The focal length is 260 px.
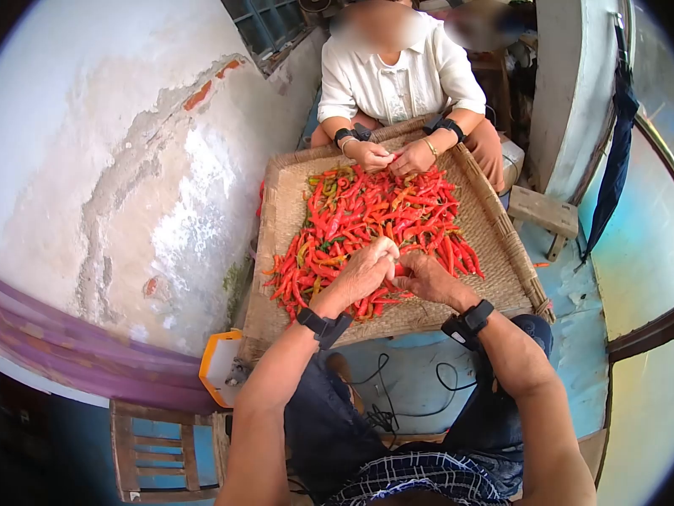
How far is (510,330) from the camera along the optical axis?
0.953 feet

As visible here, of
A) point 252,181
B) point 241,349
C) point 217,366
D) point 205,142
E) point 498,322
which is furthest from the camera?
point 252,181

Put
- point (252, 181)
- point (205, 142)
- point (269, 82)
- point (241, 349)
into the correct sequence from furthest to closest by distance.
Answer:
point (269, 82)
point (252, 181)
point (205, 142)
point (241, 349)

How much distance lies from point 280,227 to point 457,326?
525 mm

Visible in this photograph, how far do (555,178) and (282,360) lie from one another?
1.078 meters

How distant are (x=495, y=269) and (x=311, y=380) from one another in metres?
0.435

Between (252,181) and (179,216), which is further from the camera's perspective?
(252,181)

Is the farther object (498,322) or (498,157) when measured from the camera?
(498,157)

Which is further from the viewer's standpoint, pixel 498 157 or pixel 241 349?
pixel 498 157

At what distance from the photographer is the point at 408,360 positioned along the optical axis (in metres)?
0.764

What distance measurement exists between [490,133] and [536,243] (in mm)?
511

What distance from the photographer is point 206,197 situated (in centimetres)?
78.1

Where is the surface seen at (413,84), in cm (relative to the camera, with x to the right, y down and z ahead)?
(21.8, -48.1, 60.4)

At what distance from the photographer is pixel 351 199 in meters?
0.719

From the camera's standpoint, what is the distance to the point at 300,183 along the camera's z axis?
82.5 cm

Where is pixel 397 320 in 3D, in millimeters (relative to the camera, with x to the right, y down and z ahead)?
(123, 139, 508)

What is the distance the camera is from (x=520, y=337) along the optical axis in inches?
10.95

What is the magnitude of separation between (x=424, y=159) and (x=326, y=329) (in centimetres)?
45.3

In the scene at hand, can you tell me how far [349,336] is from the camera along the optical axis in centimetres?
51.7

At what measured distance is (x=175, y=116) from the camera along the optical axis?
620 mm

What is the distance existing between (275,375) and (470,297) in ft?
0.973

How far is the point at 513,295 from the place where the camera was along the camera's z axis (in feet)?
1.419

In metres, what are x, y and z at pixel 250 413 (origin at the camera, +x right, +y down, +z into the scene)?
(-0.109, 0.200, 0.267)
